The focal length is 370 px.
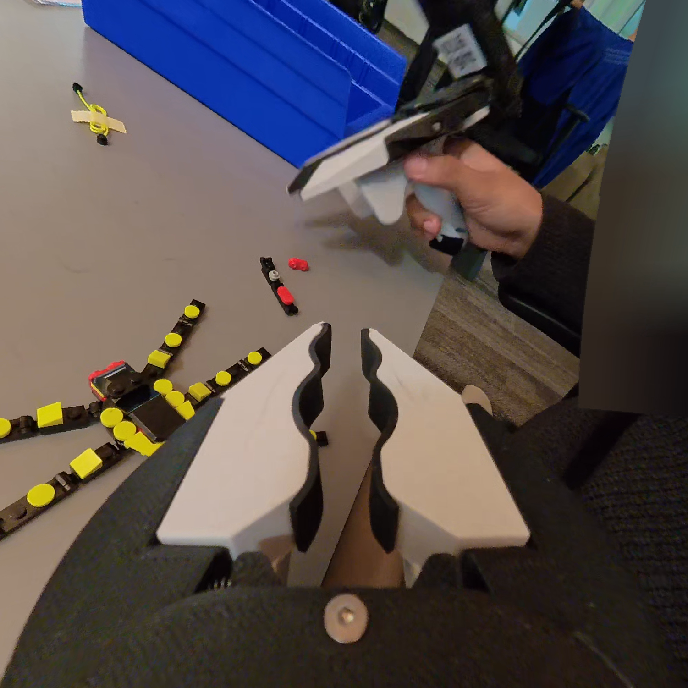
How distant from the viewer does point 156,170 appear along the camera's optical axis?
30.1 centimetres

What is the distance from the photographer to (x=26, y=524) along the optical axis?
0.137 m

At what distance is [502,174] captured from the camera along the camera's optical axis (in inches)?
11.82

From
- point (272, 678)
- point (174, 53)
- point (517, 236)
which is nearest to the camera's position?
point (272, 678)

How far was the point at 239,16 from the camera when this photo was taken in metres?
0.334

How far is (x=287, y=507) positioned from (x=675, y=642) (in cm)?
17.8

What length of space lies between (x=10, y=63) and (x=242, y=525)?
1.371 feet

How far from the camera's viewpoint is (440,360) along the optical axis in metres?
1.467

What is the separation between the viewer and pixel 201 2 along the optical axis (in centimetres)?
33.8

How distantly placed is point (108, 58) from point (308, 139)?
0.658 feet

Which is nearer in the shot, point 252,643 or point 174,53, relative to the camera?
point 252,643

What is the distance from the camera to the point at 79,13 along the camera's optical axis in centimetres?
40.6

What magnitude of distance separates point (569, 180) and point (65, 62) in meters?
4.317

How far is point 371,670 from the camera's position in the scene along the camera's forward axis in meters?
0.043

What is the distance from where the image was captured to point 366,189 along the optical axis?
0.896 ft

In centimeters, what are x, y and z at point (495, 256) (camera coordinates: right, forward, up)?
(14.5, 35.1, 8.0)

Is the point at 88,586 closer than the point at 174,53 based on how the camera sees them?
Yes

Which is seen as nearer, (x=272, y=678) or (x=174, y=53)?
(x=272, y=678)

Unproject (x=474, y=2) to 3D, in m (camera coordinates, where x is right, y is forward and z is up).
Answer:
(0.087, 0.255, 0.221)

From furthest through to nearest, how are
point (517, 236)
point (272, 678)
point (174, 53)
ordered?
1. point (174, 53)
2. point (517, 236)
3. point (272, 678)

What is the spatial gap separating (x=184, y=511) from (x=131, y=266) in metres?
0.208

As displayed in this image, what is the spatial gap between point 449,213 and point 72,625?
13.23 inches

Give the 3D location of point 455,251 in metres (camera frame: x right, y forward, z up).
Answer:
(0.106, 0.350, 0.084)
